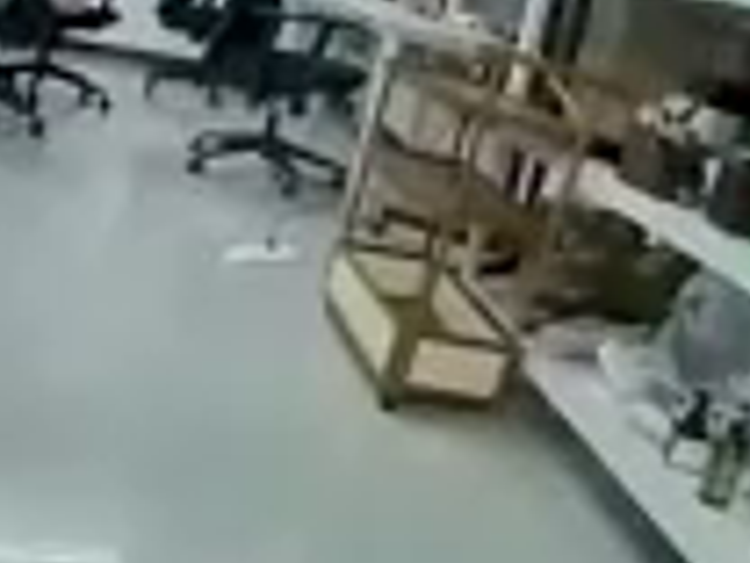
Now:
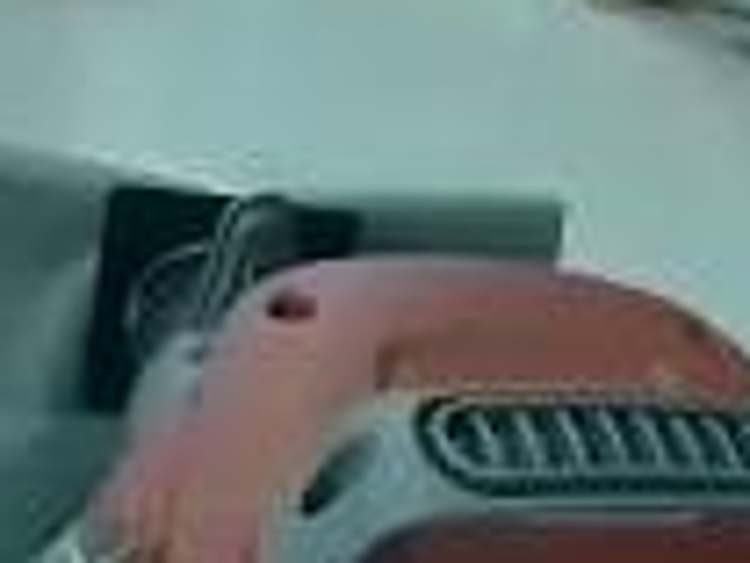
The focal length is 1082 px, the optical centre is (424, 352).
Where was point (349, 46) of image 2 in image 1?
[182, 499]
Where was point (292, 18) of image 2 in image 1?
[130, 471]
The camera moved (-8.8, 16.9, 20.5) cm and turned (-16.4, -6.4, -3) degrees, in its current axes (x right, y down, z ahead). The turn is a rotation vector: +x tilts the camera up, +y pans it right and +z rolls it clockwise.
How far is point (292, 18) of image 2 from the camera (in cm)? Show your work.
In image 1: (130, 471)
Lens distortion: too large to triangulate
Estimated depth ≈ 160.7 cm
